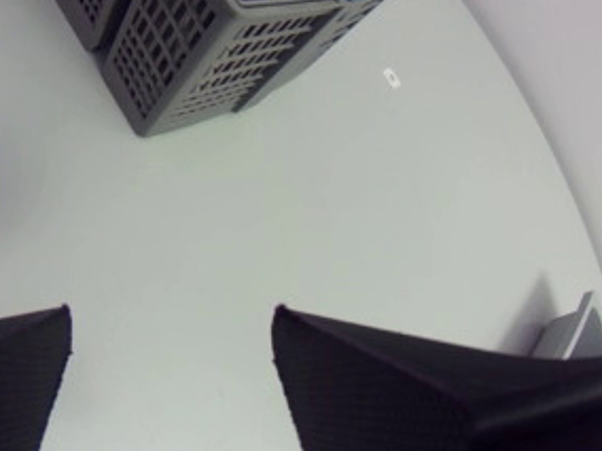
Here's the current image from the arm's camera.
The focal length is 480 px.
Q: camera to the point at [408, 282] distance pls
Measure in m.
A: 0.341 m
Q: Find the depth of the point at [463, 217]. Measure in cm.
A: 40.4 cm
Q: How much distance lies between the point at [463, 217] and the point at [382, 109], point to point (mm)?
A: 116 mm
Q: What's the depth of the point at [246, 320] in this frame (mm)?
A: 259 mm
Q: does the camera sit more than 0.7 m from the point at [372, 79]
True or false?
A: false
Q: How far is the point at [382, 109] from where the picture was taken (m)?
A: 0.380 m
